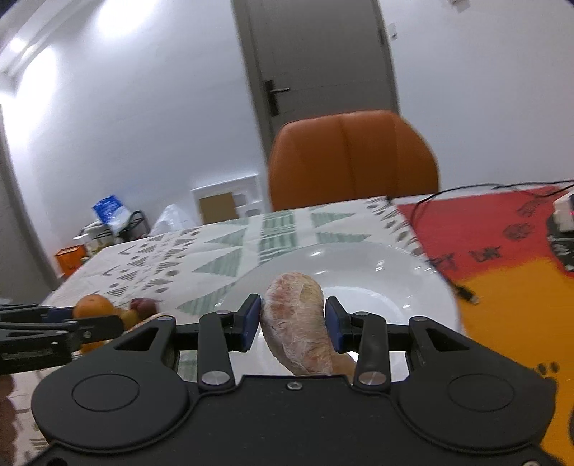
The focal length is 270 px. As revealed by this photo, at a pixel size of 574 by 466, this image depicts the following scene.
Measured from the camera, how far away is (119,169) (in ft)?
5.436

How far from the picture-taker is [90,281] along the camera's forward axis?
408mm

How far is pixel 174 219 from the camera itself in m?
1.610

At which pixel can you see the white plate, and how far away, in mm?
[413, 283], 229 mm

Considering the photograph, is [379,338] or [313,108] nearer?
[379,338]

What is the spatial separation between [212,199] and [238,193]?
0.595ft

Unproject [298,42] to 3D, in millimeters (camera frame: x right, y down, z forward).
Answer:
(21, -1174, 1312)

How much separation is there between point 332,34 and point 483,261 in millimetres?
1618

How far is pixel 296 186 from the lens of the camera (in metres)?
0.680

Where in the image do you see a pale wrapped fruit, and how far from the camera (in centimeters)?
(298, 323), 11.5 centimeters

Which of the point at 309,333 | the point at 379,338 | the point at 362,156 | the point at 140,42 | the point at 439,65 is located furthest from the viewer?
the point at 140,42

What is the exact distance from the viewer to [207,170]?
1.687 metres

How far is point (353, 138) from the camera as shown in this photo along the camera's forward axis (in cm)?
72.1

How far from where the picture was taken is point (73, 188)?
1.695 meters

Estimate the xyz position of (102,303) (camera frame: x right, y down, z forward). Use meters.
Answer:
(-0.154, 0.053, 0.169)

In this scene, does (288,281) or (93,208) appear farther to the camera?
(93,208)

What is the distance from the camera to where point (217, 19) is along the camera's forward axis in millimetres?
1222

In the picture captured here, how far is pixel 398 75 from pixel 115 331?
175.9 cm

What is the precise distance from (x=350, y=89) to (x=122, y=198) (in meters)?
1.820
